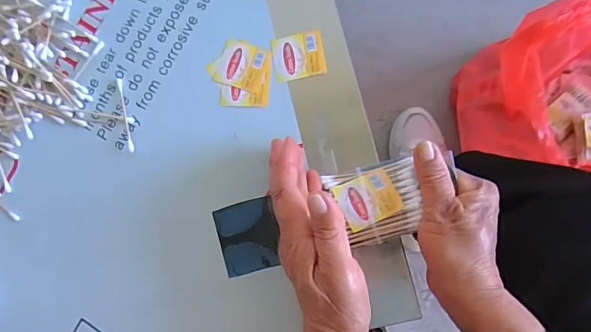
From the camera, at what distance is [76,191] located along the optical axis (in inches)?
14.66

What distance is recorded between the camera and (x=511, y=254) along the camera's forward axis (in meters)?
0.33

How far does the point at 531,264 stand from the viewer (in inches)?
12.54

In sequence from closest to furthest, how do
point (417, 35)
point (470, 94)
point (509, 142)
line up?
point (509, 142)
point (470, 94)
point (417, 35)

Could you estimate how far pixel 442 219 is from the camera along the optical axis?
0.980 ft

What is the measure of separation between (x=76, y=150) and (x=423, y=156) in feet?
1.00

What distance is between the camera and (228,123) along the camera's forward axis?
37.2 centimetres

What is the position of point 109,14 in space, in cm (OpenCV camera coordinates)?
(-18.0, -14.4, 40.3)

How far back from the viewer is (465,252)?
0.29 m

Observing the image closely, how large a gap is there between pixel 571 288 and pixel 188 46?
359 millimetres

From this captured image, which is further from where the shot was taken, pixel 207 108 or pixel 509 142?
pixel 509 142

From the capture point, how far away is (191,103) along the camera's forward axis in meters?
0.38

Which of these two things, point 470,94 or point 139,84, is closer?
point 139,84

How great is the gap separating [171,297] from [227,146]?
5.62 inches

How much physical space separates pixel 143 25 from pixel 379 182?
0.26 meters

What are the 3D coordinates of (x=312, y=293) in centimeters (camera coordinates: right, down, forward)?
(1.0, 8.2, 26.3)

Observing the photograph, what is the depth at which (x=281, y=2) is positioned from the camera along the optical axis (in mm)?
388

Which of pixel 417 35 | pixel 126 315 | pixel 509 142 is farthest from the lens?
pixel 417 35

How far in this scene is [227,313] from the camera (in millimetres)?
344

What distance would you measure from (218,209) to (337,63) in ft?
0.53

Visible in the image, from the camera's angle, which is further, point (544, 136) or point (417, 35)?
point (417, 35)

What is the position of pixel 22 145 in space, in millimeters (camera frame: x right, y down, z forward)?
(-262, -19, 385)

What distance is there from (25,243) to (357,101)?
33.4cm
